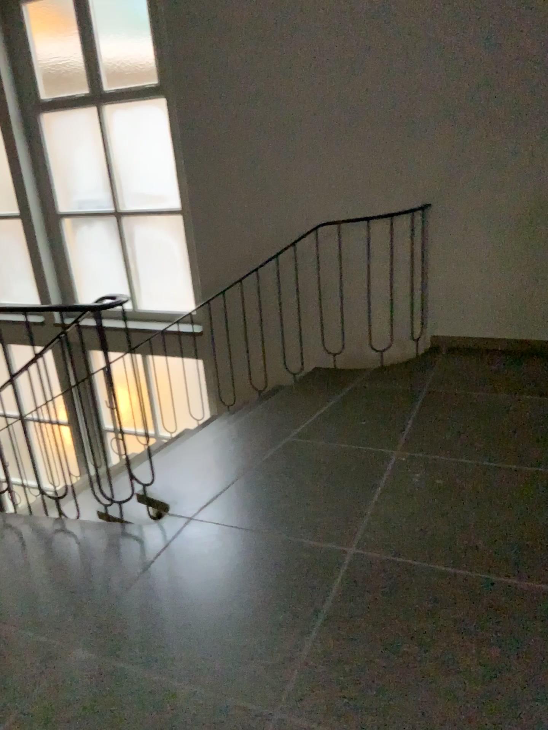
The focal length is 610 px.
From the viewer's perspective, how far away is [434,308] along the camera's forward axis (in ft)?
12.9

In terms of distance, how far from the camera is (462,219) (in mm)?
3670

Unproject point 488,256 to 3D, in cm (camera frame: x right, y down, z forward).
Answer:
(130, -61, 368)

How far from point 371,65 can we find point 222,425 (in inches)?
89.3

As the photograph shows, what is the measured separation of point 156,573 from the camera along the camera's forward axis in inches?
84.7

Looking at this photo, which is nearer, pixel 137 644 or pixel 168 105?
pixel 137 644

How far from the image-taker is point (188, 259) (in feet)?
15.0

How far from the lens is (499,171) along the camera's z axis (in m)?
3.50

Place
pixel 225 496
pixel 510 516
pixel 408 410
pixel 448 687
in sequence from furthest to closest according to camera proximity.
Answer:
pixel 408 410
pixel 225 496
pixel 510 516
pixel 448 687

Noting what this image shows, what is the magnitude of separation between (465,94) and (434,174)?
1.50ft

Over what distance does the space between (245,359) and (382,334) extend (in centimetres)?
105

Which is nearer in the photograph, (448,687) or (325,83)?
(448,687)

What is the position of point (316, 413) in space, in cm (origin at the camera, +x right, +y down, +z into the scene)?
(24, 30, 326)

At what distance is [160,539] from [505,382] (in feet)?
6.86

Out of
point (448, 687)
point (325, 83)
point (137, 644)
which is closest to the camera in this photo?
point (448, 687)

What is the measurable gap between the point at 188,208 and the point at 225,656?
3302 millimetres

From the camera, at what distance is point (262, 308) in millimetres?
4414

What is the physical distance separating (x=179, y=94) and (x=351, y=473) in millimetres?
2889

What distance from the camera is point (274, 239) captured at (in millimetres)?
4223

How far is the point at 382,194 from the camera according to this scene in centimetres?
381

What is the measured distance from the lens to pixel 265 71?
3.84 metres

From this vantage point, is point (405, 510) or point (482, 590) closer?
point (482, 590)

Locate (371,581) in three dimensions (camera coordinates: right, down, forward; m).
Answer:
(0.32, 0.74, 2.01)
